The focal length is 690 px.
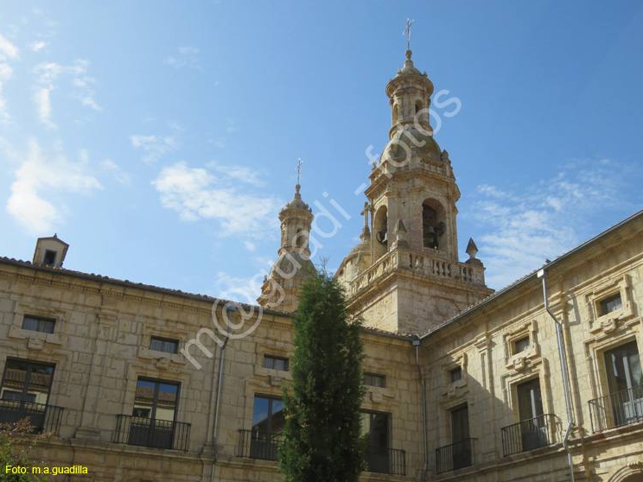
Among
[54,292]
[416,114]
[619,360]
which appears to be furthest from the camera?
[416,114]

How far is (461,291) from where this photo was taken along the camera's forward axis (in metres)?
25.9

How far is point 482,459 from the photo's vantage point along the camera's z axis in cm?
1791

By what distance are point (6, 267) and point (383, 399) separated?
11091 mm

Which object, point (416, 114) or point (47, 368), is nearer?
point (47, 368)

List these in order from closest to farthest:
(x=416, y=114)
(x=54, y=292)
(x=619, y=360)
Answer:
(x=619, y=360) < (x=54, y=292) < (x=416, y=114)

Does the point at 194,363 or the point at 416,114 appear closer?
the point at 194,363

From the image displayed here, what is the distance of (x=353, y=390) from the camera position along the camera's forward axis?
14812mm

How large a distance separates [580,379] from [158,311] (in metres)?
11.0

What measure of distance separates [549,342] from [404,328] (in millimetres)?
7879

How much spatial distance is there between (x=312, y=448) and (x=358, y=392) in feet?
5.41

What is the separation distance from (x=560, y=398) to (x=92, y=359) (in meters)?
11.6

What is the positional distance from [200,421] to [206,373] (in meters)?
1.29

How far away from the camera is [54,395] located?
17156 mm

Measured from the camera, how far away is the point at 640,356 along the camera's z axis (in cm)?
1415

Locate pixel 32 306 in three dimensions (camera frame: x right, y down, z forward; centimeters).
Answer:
(-740, 167, 1775)

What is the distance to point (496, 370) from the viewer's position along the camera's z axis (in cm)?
1837

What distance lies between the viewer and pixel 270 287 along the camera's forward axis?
41875 millimetres

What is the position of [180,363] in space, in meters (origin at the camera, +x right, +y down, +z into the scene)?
(-3.81, 3.30, 18.70)

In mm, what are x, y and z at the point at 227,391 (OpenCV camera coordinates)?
(-2562, 4121, 18953)

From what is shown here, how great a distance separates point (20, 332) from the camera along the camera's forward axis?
57.0 feet

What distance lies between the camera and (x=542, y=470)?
51.9 feet

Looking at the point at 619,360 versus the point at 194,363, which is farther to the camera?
the point at 194,363
